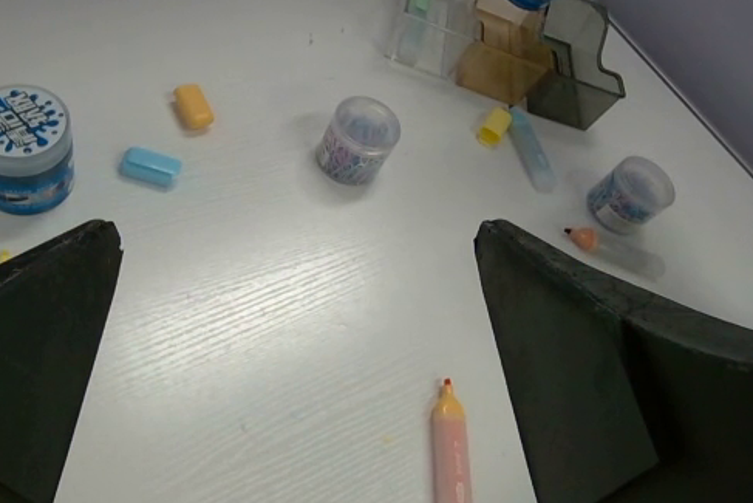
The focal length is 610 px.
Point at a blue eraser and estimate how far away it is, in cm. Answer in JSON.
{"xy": [146, 164], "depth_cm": 46.0}
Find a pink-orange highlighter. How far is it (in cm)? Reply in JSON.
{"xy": [450, 458], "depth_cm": 40.4}
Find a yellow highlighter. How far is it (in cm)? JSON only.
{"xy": [189, 101], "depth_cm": 50.7}
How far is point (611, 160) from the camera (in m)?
0.65
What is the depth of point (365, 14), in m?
0.67
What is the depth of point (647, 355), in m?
0.07
